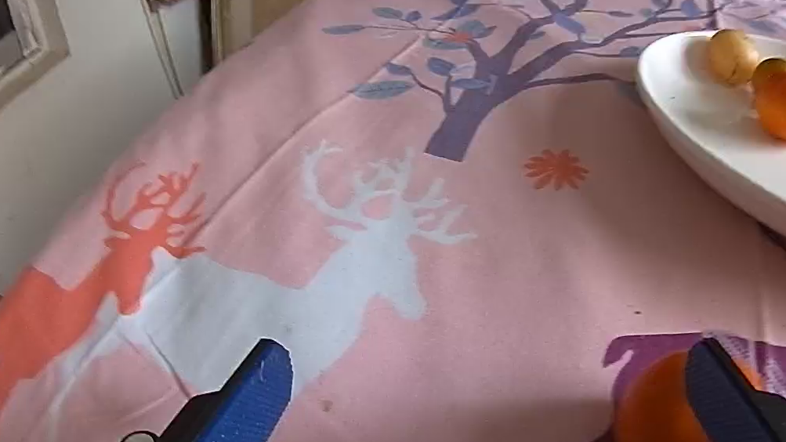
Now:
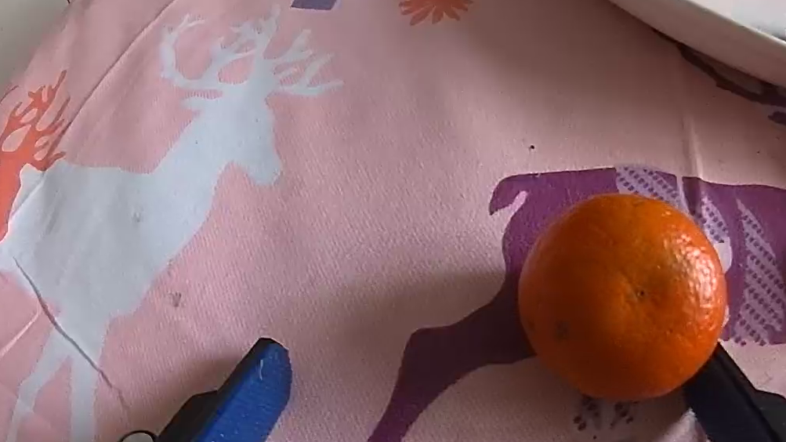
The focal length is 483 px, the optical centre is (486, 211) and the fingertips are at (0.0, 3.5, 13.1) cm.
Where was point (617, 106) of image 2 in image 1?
[706, 278]
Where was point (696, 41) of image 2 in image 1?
[772, 222]
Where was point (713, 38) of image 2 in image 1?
out of view
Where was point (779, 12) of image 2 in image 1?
out of view
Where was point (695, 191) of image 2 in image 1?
[763, 353]
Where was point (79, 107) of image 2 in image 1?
[218, 207]
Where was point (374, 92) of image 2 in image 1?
[504, 248]
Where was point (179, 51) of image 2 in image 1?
[320, 176]
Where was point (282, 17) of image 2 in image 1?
[416, 161]
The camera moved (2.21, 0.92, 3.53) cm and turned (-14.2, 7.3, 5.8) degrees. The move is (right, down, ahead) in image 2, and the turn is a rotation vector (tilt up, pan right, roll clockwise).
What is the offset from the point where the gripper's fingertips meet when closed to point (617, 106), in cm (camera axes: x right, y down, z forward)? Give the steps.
Same point in image 1: (706, 278)
Lens distortion: too large to triangulate
Depth by eye ≈ 16.6 cm
Right of the camera ≈ 4.7 cm
Down from the camera ≈ -3.7 cm
Offset = (right, down, depth) - fingertips = (4.7, -3.7, 16.6) - (0.0, 3.5, 13.1) = (4.7, -7.2, 3.5) cm
Between the fingers? no
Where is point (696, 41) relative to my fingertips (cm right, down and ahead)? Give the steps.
Same point in image 1: (772, 222)
Lens distortion: too large to triangulate
Depth by eye ≈ 15.7 cm
Right of the camera ≈ 7.7 cm
Down from the camera ≈ -6.2 cm
Offset = (right, down, depth) - fingertips = (7.7, -6.2, 15.7) - (0.0, 3.5, 13.1) = (7.7, -9.7, 2.6) cm
Between the fingers? no
